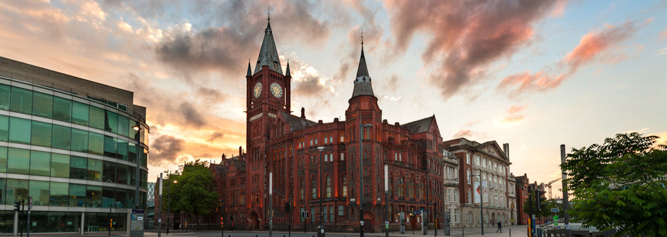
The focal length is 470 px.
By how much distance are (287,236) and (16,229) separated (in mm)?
25903

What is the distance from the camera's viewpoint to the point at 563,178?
25.4 metres

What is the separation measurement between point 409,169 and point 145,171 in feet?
126

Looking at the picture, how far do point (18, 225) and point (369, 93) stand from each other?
45.1 meters

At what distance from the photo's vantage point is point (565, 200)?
24.1 m

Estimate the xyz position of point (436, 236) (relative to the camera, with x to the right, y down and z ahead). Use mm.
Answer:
(11208, 12840, 51000)

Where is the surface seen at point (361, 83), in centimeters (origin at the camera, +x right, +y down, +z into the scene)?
(413, -528, 7000)

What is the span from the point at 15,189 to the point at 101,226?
11.2 metres

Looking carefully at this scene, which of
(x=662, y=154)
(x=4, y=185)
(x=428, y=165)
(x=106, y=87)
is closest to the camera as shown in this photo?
(x=662, y=154)

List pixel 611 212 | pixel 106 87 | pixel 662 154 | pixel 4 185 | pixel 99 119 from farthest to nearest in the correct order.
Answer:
pixel 106 87, pixel 99 119, pixel 4 185, pixel 662 154, pixel 611 212

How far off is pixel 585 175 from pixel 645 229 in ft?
26.1

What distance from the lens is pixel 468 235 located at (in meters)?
54.5

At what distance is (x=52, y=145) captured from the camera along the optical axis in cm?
4812

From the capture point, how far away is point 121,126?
57.2 m

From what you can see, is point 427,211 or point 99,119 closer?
point 99,119

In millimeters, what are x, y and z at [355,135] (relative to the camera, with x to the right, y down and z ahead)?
(3204, 2487, 67250)

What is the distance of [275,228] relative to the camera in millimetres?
77125

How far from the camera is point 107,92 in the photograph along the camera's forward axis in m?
64.7

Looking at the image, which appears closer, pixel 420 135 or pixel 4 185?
pixel 4 185

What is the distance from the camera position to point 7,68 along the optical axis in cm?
5222

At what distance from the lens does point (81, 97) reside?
51.5 m

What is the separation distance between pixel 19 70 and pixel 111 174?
1550 centimetres

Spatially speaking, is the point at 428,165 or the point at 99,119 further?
the point at 428,165
